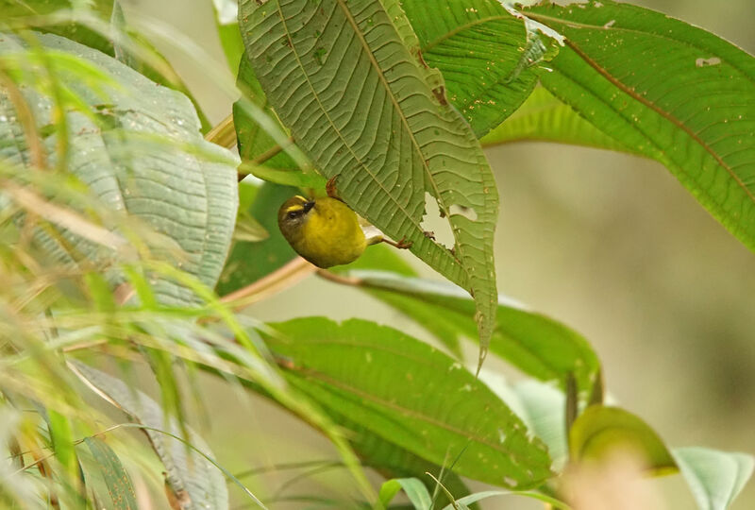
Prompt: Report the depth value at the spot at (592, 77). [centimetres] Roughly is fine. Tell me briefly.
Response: The spot at (592, 77) sits about 53 centimeters away.

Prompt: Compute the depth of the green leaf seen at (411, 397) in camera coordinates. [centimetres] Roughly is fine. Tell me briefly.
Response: Approximately 66 centimeters.

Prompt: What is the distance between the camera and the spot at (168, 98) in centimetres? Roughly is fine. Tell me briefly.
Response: The camera is 50 centimeters from the spot at (168, 98).

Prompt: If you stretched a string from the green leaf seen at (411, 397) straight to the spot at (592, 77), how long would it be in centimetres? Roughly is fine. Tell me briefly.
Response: Somewhere around 21 centimeters.

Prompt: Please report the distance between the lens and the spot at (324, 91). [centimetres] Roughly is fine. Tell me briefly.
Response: It's 45 centimeters away.

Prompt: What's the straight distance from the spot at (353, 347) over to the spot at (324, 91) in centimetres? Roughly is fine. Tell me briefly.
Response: roughly 26 centimeters

